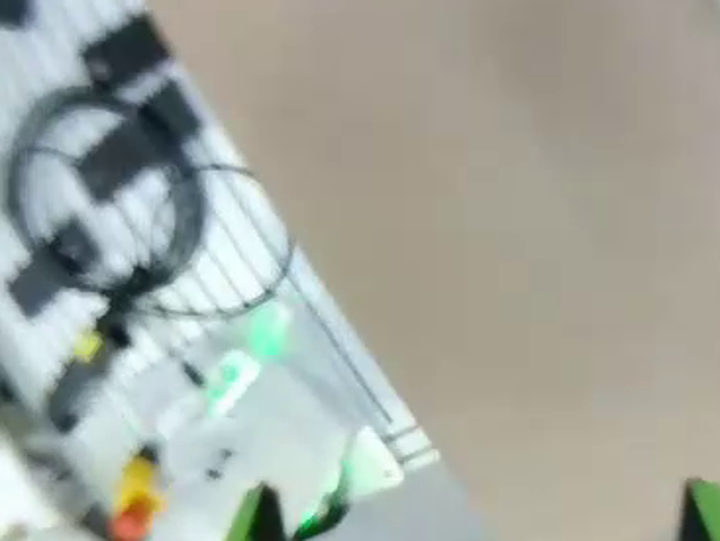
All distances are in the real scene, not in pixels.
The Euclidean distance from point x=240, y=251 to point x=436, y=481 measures 1152mm.
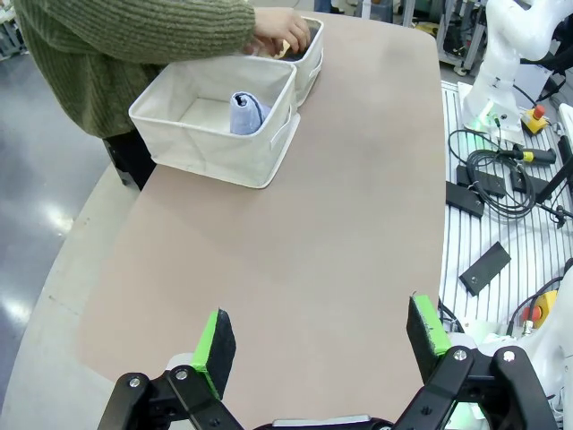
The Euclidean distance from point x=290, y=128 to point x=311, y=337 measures 415mm.
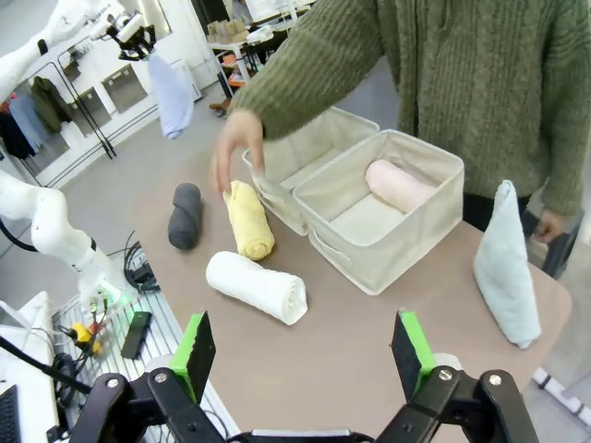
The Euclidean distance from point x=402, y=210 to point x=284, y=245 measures 270mm.
